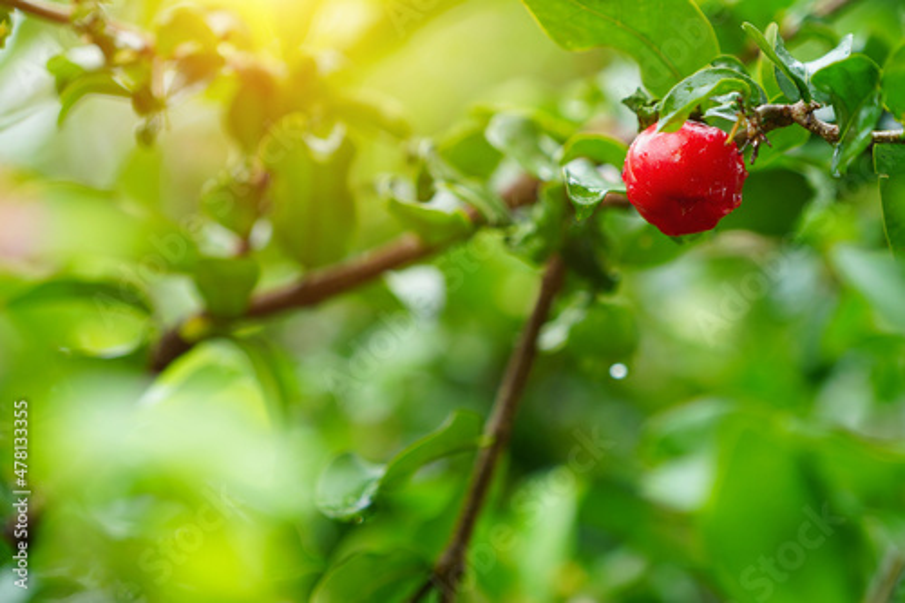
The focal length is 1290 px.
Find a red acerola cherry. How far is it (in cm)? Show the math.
Pixel: (685, 178)
Edges: (623, 178), (746, 176)
Apparent size = sqrt((746 - 623)^2 + (178 - 176)^2) = 123 px
Actual size: about 1.8 cm
Depth = focal length * actual size / apparent size = 1290 * 1.8 / 123 = 18.9 cm
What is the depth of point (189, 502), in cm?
31.0
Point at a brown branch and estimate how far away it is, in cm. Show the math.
Pixel: (350, 274)
Edges: (151, 361), (618, 194)
Apparent size = sqrt((618 - 151)^2 + (361 - 194)^2) = 496 px
Actual size: about 10.8 cm
Depth = focal length * actual size / apparent size = 1290 * 10.8 / 496 = 28.1 cm
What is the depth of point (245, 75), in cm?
25.7
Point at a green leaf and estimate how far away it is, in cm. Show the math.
Pixel: (379, 480)
Edges: (317, 504), (482, 422)
Apparent size = sqrt((482 - 317)^2 + (504 - 422)^2) = 184 px
Actual size: about 3.3 cm
Depth = focal length * actual size / apparent size = 1290 * 3.3 / 184 = 23.1 cm
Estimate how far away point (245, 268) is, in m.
0.259
